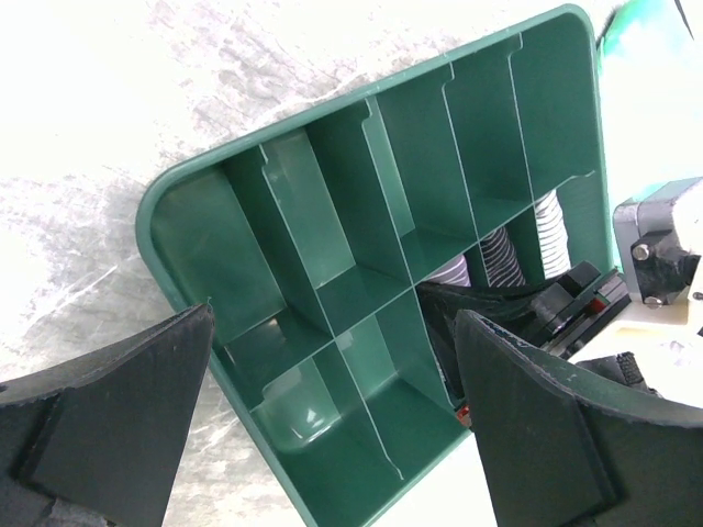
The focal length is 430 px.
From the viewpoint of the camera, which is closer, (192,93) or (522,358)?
(522,358)

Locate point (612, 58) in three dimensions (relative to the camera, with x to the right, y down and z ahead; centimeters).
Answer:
(24.2, -19.2, 39.3)

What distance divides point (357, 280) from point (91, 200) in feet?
0.538

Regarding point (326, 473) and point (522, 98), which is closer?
point (326, 473)

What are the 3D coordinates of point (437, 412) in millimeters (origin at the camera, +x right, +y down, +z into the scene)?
(64, 107, 314)

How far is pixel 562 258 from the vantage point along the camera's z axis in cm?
35.6

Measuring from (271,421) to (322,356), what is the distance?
0.214 ft

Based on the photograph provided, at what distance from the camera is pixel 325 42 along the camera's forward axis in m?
0.273

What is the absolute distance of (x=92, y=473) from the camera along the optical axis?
0.266ft

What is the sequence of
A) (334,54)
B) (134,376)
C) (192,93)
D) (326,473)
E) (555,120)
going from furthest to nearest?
(555,120)
(326,473)
(334,54)
(192,93)
(134,376)

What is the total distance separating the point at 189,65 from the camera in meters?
0.235

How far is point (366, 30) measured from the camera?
286mm

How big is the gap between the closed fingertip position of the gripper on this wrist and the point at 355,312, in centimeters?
11.0

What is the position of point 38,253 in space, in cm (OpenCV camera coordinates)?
(-15.9, -0.7, 21.8)

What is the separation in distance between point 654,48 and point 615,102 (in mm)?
64

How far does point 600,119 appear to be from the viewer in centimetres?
30.3

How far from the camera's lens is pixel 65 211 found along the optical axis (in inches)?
8.67

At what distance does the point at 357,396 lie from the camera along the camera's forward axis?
27.4 centimetres

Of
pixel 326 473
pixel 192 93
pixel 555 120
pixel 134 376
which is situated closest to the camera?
pixel 134 376

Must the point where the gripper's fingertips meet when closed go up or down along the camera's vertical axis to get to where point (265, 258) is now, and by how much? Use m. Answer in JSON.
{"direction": "up", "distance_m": 0.023}

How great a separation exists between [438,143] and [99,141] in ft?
0.633

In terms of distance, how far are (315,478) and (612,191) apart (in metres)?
0.382

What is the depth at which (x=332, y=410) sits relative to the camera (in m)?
0.337

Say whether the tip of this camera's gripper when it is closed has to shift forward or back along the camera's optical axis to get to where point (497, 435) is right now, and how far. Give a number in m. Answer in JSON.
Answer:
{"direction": "back", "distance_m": 0.043}

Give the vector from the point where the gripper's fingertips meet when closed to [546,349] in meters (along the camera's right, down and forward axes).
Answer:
(0.094, 0.020, 0.042)

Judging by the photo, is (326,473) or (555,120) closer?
(326,473)

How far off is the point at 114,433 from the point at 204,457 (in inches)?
8.96
